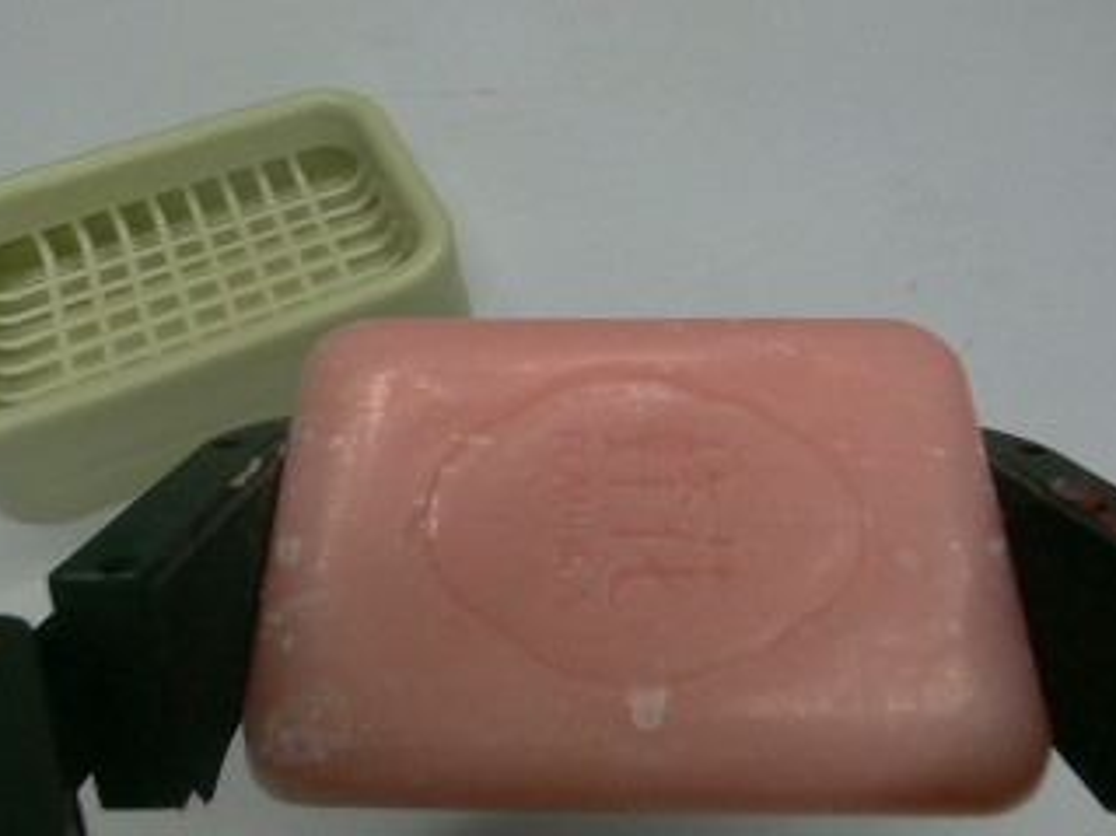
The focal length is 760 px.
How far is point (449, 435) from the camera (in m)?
0.080
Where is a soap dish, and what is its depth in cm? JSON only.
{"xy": [127, 281], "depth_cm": 19.3}
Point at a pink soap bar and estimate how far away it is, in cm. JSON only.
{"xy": [638, 596], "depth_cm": 7.2}
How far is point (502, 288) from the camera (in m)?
0.211
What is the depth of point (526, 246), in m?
0.220
